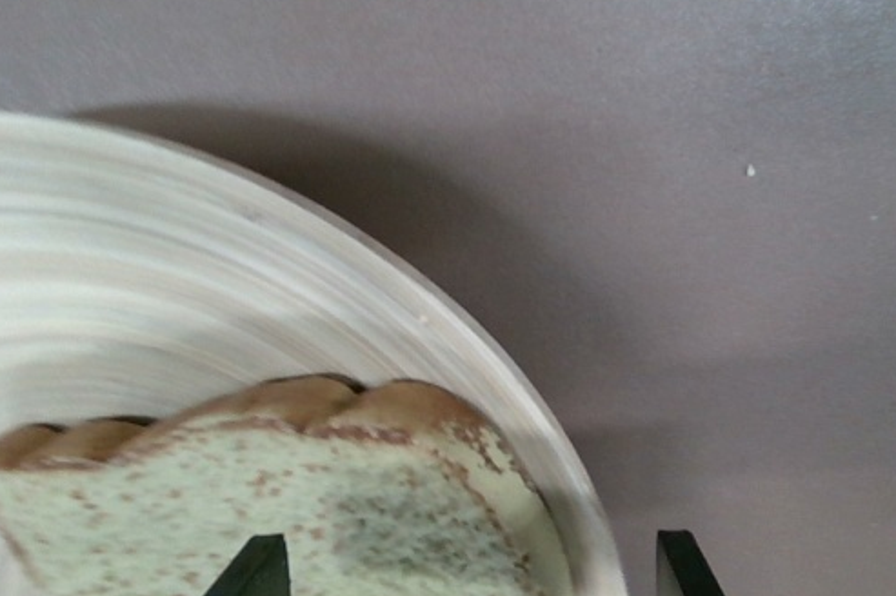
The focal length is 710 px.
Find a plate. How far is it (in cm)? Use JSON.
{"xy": [120, 273], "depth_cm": 17.3}
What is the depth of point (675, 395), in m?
0.201
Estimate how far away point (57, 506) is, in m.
0.178
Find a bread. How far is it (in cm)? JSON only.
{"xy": [431, 582], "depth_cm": 17.9}
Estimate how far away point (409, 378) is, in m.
0.172
